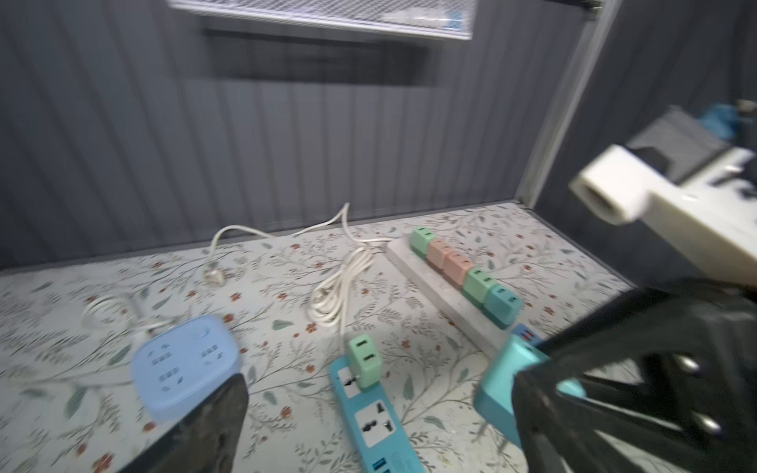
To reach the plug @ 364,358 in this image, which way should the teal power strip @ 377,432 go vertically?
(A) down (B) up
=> B
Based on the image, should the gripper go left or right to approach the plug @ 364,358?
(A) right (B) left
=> B
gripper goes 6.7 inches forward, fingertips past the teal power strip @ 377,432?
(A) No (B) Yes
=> B
